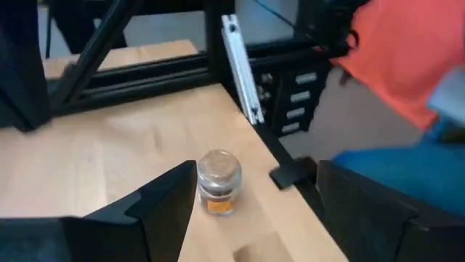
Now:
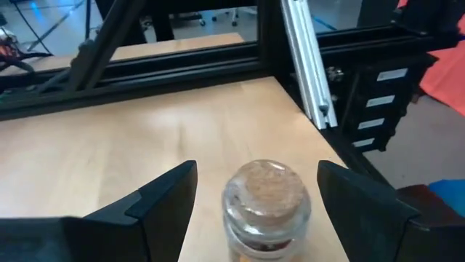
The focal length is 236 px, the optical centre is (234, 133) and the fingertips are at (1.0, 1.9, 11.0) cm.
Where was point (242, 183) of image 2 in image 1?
[206, 163]
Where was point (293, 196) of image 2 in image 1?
[232, 166]
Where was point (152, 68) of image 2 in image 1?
[124, 79]
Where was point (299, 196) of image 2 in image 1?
[235, 166]
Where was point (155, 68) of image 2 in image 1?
[126, 79]
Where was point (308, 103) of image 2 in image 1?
[244, 106]
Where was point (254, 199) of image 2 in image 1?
[213, 170]
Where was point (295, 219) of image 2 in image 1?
[234, 177]
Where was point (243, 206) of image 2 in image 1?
[208, 173]
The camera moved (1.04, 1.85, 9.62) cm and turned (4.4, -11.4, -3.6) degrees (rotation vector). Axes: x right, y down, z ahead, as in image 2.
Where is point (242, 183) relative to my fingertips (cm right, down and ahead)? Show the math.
Match in image 1: (206, 163)
Lens distortion: small
Without the rotation = (206, 163) rotated by (-4.4, 11.4, 3.6) degrees = (251, 181)
Disparity in x = 251 - 242 = 9 px, too small to triangulate
Depth by eye ≈ 10.3 cm
Right of the camera = (x - centre x) * depth / focal length = (242 - 234) * 10.3 / 236 = 0.3 cm
Down from the camera = (y - centre y) * depth / focal length = (183 - 133) * 10.3 / 236 = 2.2 cm
From the fingertips = (right, down, depth) - fingertips = (0.3, 2.2, 10.3) - (1.0, 1.9, 11.0) = (-0.7, 0.3, -0.7) cm
Is that point where the fingertips would close? yes
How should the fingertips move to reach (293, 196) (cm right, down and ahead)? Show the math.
Match in image 1: (232, 166)
Lens distortion: small, but there's too little parallax to triangulate reliably
Depth by eye ≈ 9.5 cm
Right of the camera = (x - centre x) * depth / focal length = (293 - 234) * 9.5 / 236 = 2.4 cm
Down from the camera = (y - centre y) * depth / focal length = (196 - 133) * 9.5 / 236 = 2.5 cm
From the fingertips = (right, down, depth) - fingertips = (2.4, 2.5, 9.5) - (1.0, 1.9, 11.0) = (1.4, 0.6, -1.5) cm
Is that point where the fingertips would close? yes
